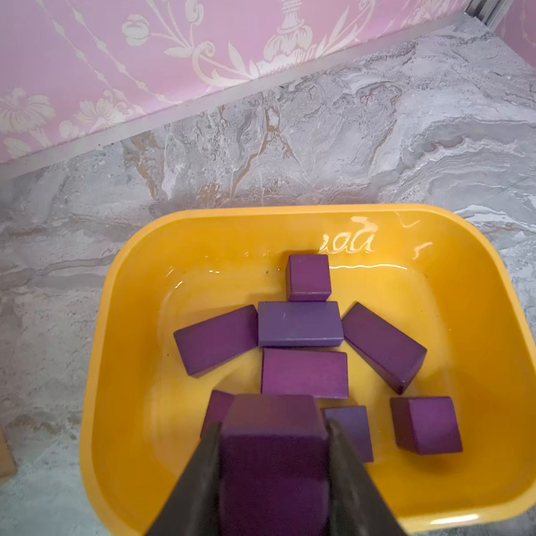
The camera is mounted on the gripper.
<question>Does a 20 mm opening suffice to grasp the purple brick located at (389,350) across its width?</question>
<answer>No.</answer>
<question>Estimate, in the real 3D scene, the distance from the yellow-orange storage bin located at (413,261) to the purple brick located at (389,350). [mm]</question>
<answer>75</answer>
